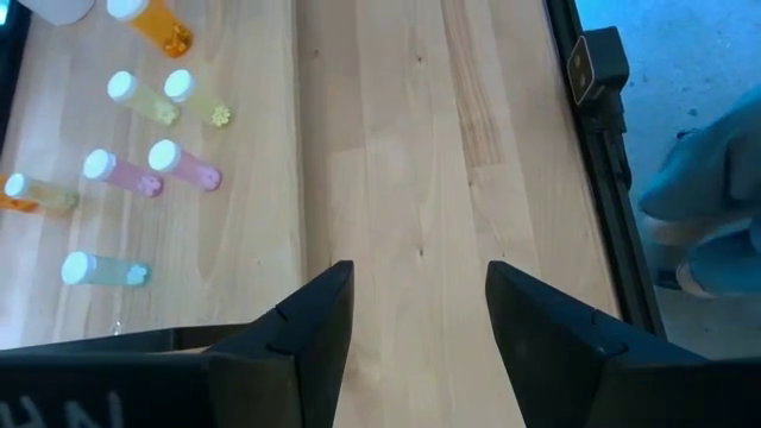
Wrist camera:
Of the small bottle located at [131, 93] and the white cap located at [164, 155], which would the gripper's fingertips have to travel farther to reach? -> the small bottle
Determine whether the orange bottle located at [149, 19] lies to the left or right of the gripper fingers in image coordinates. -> left
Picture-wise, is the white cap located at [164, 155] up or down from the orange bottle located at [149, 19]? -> down
